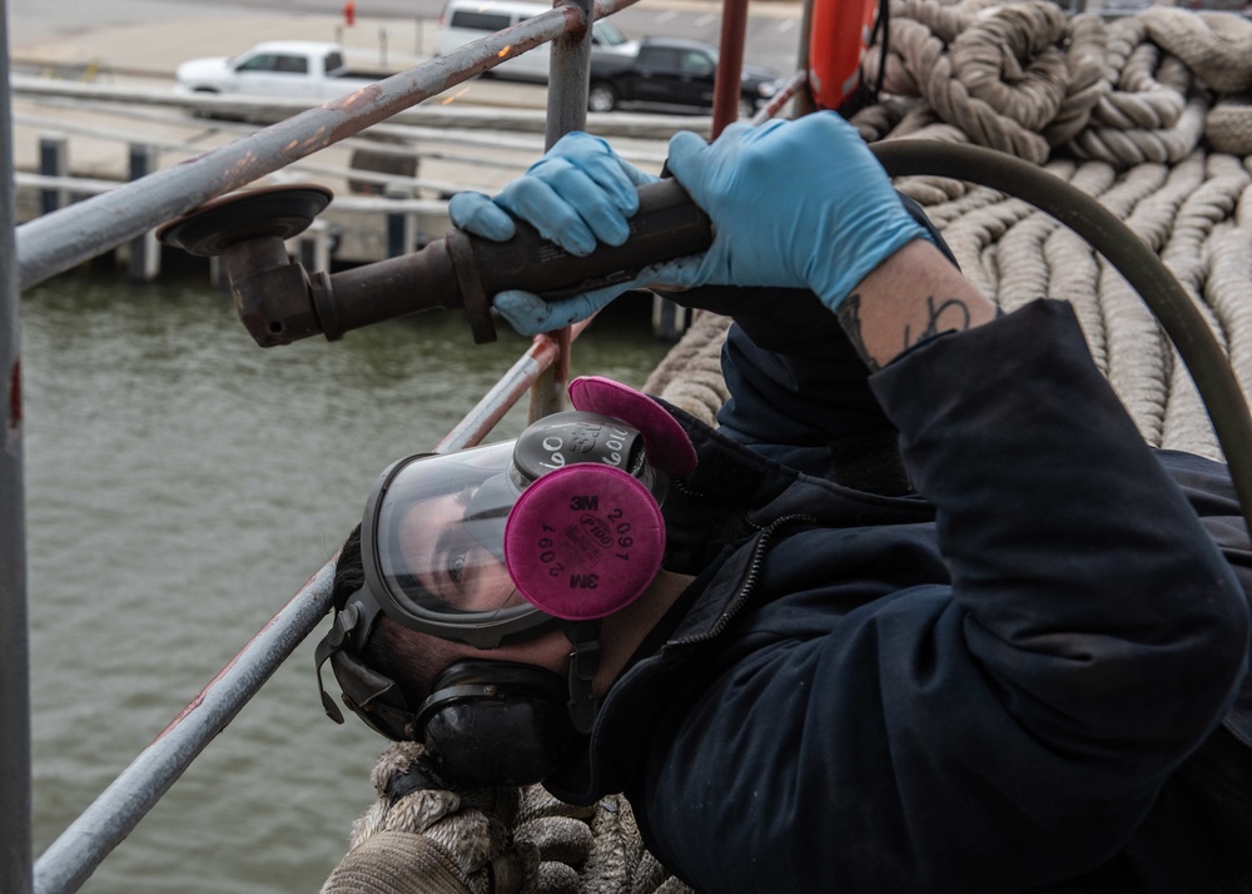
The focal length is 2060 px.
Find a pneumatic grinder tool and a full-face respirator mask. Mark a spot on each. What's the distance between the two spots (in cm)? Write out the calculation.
Pneumatic grinder tool: at (412, 273), depth ≈ 116.2 cm
Full-face respirator mask: at (511, 576), depth ≈ 126.2 cm
Gap in the image plane ≈ 18.4 cm
Depth gap = 126.2 − 116.2 = 10.0 cm
Straight-line distance = √(gap in the image plane² + depth gap²) = √(18.4² + 10.0²) = 20.9 cm
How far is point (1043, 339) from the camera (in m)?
1.091
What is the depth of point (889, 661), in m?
1.119
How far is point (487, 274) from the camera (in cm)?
117.1
